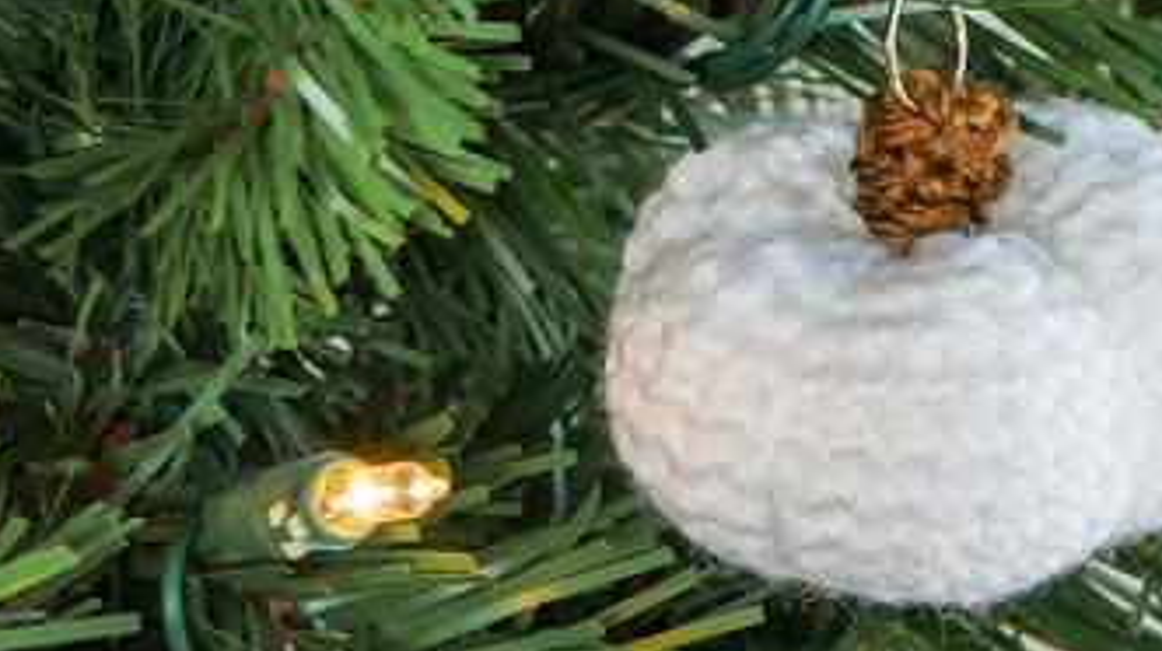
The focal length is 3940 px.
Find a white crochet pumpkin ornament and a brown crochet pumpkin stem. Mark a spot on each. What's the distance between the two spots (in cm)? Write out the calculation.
White crochet pumpkin ornament: pixel (943, 344), depth ≈ 35.3 cm
Brown crochet pumpkin stem: pixel (932, 155), depth ≈ 37.1 cm
Difference in the image plane ≈ 1.8 cm
Depth difference = 37.1 - 35.3 = 1.8 cm
Distance = √(difference in the image plane² + depth difference²) = √(1.8² + 1.8²) = 2.5 cm
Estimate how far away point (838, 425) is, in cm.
35.3
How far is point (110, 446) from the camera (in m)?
0.374
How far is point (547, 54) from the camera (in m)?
0.394
